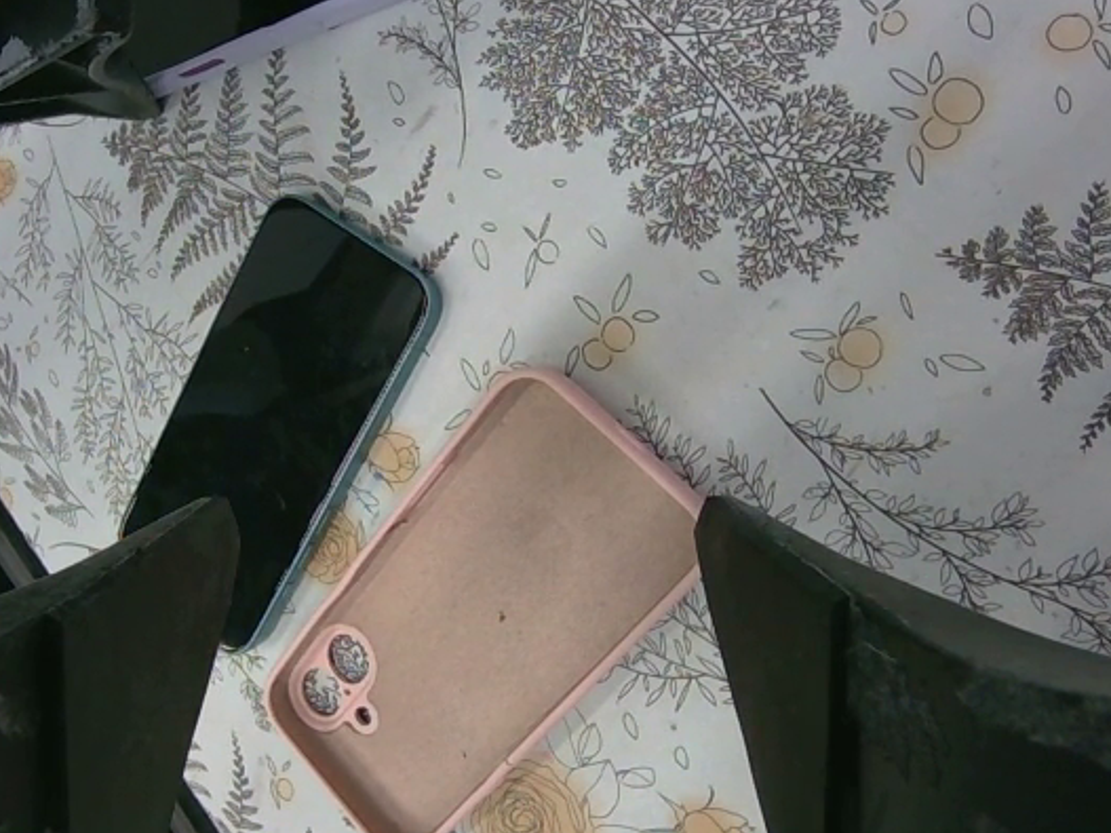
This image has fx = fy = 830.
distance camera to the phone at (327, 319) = 25.9 centimeters.
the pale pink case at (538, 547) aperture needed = 7.6 centimeters.
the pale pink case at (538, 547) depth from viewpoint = 23.6 centimeters.
